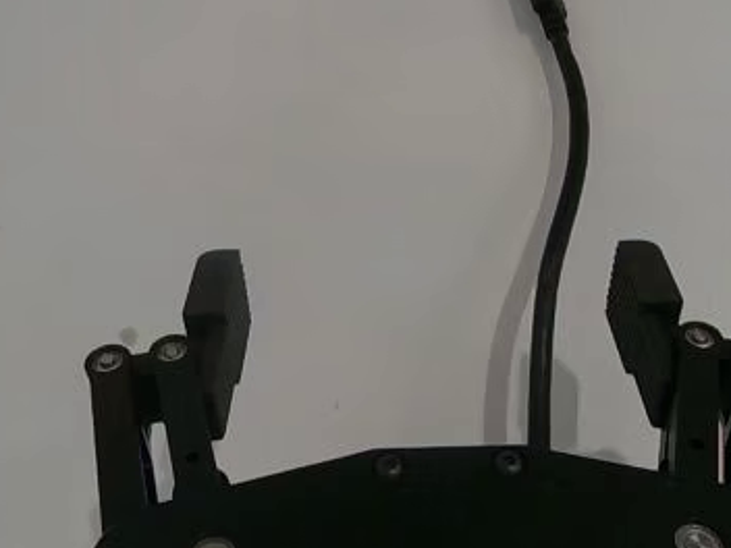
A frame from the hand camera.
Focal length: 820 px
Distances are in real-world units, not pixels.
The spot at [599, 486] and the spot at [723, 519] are 1.6 cm apart.
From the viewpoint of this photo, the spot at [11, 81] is 33.2 cm away.
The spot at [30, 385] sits 29.2 cm from the camera.
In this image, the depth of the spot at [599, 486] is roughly 11.0 cm.
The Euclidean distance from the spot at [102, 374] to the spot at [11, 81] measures 22.7 cm.
